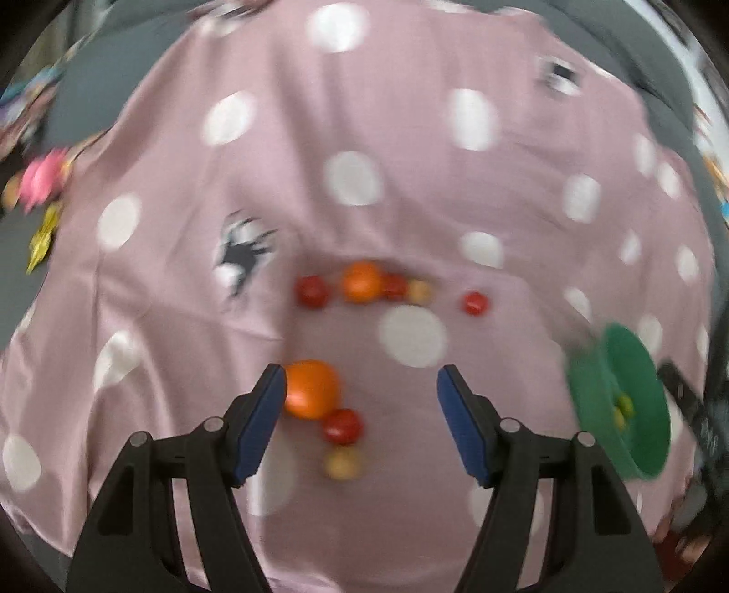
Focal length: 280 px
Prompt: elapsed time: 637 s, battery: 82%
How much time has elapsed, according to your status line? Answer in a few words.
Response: 637 seconds

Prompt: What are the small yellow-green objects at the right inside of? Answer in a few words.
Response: A green bowl-like container

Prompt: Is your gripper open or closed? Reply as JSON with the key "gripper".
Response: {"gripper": "open"}

Prompt: Tell me the distance between the lone red fruit located at column 475, row 303 and the orange located at column 311, row 388. (in inches) Round it.
Response: roughly 8 in

Prompt: Check: the pale yellow fruit located at column 342, row 463 nearer than 20 in to camera? True or false?
Response: true

Prompt: Is the orange located at column 311, row 388 nearer to the camera than the lone red fruit located at column 475, row 303, or the other way round?
Response: the orange

Prompt: Estimate the camera's range to the spot at pixel column 304, row 433. (in inches) Round it.
Response: roughly 7 in

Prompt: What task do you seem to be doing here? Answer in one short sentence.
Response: I seem to be picking up small round objects and sorting them into a container.

